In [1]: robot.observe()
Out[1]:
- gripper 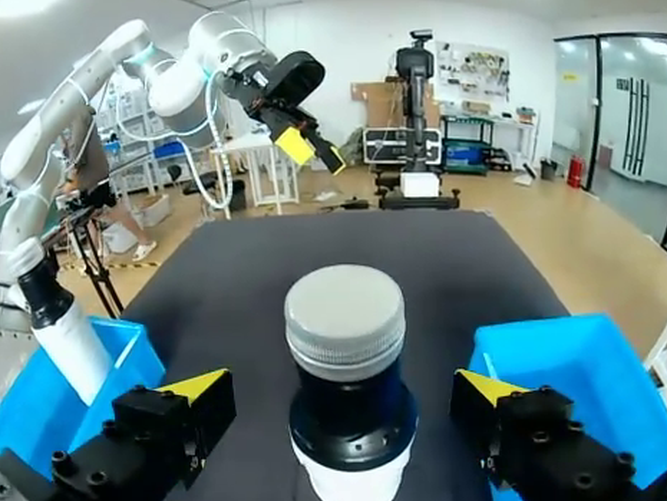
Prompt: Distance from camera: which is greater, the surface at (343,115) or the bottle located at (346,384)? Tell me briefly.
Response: the surface at (343,115)

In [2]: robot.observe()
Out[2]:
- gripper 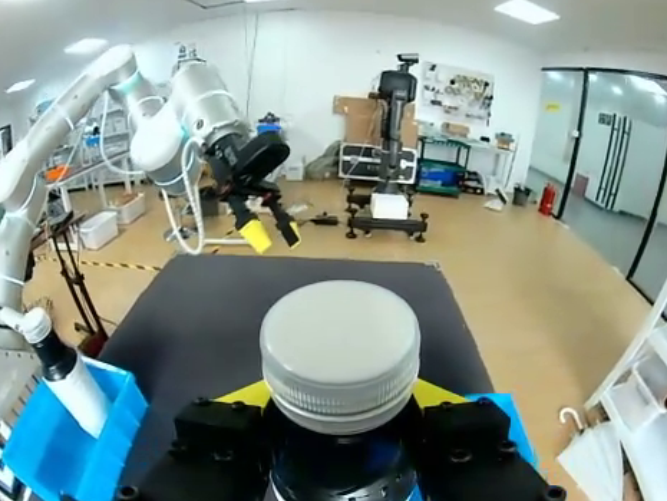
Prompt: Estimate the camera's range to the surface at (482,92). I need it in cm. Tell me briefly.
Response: I'd say 360 cm.

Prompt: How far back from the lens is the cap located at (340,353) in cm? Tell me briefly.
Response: Approximately 7 cm.

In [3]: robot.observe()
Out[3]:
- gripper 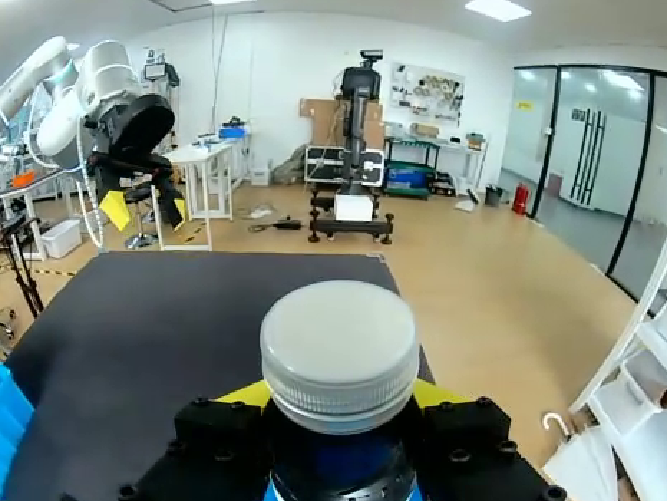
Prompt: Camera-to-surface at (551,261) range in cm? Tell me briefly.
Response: The surface at (551,261) sits about 240 cm away.

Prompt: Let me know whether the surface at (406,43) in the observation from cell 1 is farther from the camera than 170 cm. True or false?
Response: True.

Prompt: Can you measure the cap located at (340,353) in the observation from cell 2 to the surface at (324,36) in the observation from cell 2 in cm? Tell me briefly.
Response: 436 cm

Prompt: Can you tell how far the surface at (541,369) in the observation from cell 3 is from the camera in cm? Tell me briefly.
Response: About 127 cm.

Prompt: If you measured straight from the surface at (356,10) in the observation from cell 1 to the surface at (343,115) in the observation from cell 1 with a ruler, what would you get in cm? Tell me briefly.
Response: Somewhere around 156 cm.

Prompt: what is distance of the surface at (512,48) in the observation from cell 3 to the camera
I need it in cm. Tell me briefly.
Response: Depth: 320 cm.

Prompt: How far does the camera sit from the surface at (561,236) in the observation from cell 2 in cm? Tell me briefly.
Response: Its depth is about 287 cm.

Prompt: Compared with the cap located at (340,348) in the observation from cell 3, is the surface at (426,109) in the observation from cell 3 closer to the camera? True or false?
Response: False.

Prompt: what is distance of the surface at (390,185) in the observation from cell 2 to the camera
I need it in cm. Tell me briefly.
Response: Approximately 255 cm.

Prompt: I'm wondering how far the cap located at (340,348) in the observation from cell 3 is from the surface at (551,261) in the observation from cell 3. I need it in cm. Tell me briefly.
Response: Best guess: 315 cm.

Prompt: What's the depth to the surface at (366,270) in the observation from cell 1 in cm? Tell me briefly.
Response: Somewhere near 11 cm.

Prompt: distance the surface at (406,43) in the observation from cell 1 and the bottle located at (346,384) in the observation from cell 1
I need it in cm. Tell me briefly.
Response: It comes to 438 cm.

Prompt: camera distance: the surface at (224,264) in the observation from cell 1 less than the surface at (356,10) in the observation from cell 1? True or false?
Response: True.

